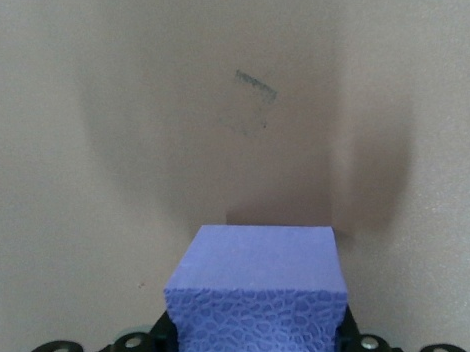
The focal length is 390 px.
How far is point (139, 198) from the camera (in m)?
0.189
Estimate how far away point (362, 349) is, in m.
0.112
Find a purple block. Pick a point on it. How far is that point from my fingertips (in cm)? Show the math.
Where the fingertips would meet: at (261, 321), depth ~ 16.4 cm
Purple block: at (257, 293), depth ~ 12.4 cm
Forward = object depth - fingertip depth = 12.4 - 16.4 = -4.0 cm
Right of the fingertips ~ 0.1 cm
Down from the fingertips ~ -2.4 cm
Distance = sqrt(forward**2 + right**2 + down**2) = sqrt((-4.0)**2 + 0.1**2 + (-2.4)**2) = 4.7 cm
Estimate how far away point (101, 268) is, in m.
0.203
